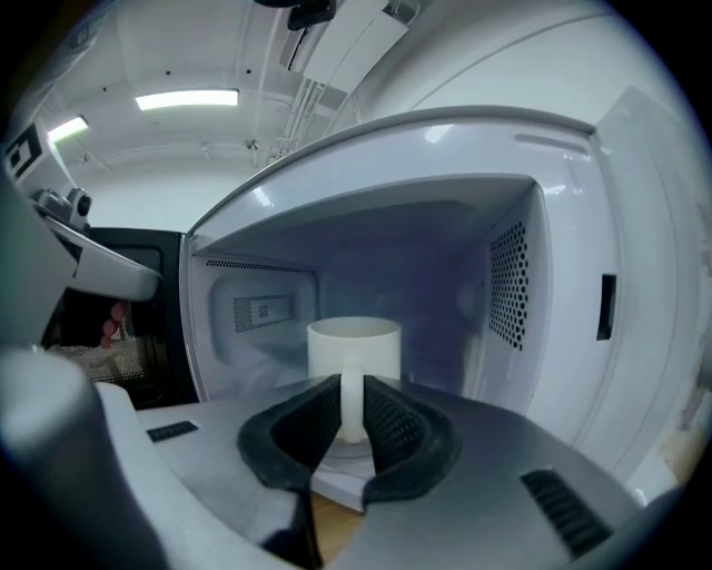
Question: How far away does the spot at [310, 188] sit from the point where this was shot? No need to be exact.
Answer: 0.07 m

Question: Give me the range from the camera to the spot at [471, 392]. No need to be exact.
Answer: 0.10 m

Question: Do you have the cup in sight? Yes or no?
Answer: yes

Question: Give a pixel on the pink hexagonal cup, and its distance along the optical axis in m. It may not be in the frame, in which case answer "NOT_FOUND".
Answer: NOT_FOUND

